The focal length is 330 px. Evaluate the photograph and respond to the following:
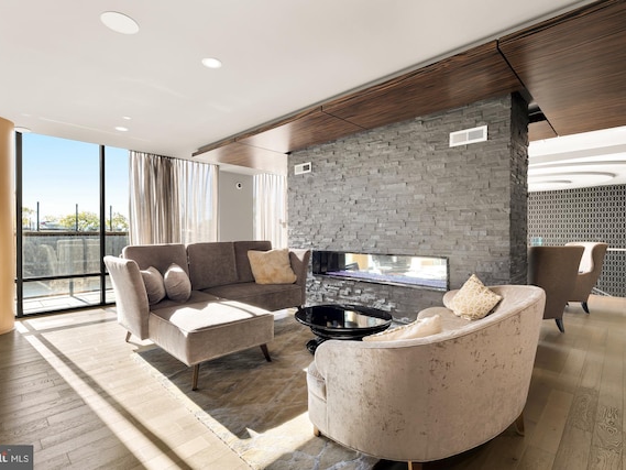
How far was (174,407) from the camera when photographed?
2075mm

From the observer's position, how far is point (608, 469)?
5.18ft

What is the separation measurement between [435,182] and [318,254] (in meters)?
1.91

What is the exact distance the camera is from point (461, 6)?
1.94 metres

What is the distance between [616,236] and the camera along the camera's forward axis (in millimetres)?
8016

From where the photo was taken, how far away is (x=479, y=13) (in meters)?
2.01

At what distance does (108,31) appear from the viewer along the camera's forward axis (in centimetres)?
217

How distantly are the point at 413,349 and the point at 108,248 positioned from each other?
535 cm

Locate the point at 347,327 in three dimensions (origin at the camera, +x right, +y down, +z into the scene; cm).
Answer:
(27, 73, 256)

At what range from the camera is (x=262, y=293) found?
12.2 feet

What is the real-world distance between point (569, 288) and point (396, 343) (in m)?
3.57

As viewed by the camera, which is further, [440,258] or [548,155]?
[548,155]

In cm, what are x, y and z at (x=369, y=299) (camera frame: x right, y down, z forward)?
(70, 81, 406)

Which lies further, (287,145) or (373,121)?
(287,145)

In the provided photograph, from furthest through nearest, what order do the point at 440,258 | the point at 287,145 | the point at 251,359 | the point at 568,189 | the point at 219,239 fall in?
1. the point at 568,189
2. the point at 219,239
3. the point at 287,145
4. the point at 440,258
5. the point at 251,359

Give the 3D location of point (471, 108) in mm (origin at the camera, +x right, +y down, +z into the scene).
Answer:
(1533, -1225, 3179)

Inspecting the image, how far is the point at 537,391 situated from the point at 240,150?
4393mm

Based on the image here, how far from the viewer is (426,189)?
3472mm

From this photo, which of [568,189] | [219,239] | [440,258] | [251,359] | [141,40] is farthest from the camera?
[568,189]

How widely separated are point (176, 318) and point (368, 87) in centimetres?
256

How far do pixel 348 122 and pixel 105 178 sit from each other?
12.8ft

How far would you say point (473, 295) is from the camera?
259 cm

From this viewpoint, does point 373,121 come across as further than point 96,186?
No
